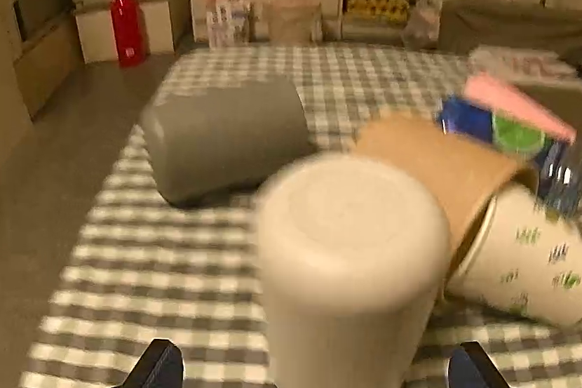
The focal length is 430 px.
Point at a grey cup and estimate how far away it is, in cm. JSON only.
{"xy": [222, 147], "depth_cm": 26.0}
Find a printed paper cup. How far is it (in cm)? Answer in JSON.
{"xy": [534, 263], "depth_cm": 18.7}
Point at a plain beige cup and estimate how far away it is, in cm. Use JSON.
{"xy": [348, 277], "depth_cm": 12.4}
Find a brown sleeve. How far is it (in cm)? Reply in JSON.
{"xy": [443, 165], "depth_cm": 20.1}
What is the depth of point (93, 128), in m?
1.33
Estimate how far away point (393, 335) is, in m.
0.14
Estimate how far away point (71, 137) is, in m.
1.29
